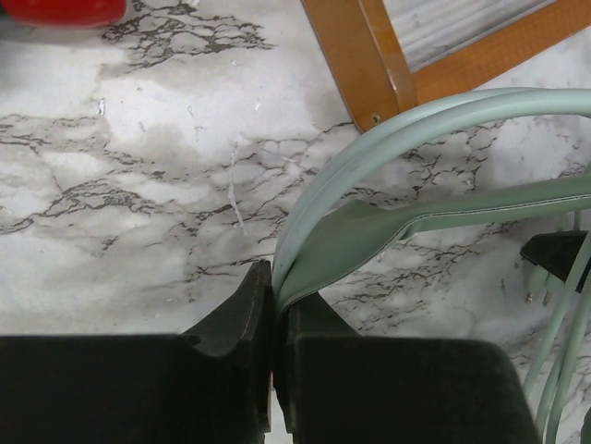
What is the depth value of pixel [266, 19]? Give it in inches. 6.5 in
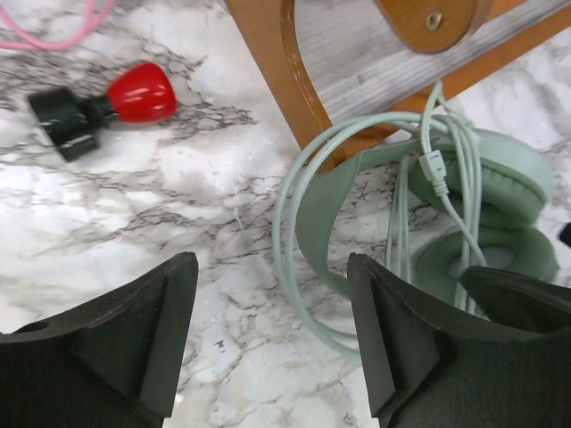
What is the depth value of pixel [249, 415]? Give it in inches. 10.6 in
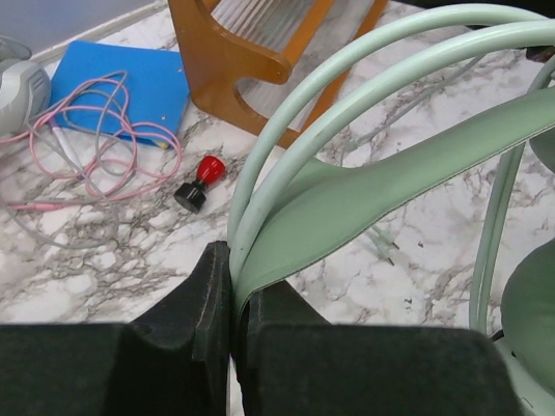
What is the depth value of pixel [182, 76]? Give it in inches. 24.1 in
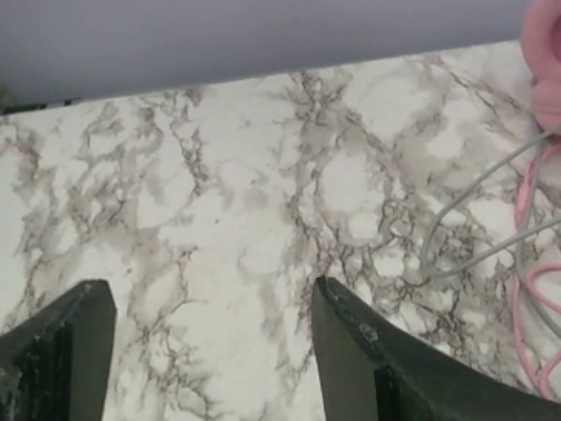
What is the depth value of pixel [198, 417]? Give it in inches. 14.2 in
